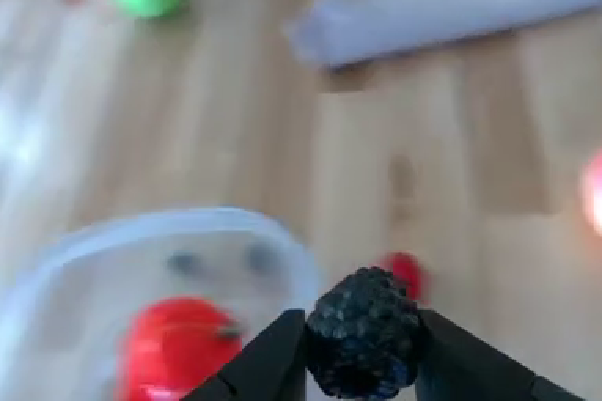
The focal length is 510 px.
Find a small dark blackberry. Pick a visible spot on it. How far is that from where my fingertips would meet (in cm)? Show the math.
Where the fingertips would meet: pixel (368, 337), depth ≈ 11.0 cm
Small dark blackberry: pixel (365, 327), depth ≈ 9.5 cm
Ahead = object depth - fingertip depth = 9.5 - 11.0 = -1.5 cm
Right of the fingertips ≈ -0.2 cm
Down from the fingertips ≈ -0.4 cm
Total distance = √(ahead² + right² + down²) = √((-1.5)² + (-0.2)² + (-0.4)²) = 1.6 cm
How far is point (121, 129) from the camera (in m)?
0.356
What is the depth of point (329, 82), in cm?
33.8
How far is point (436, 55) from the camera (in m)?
0.331
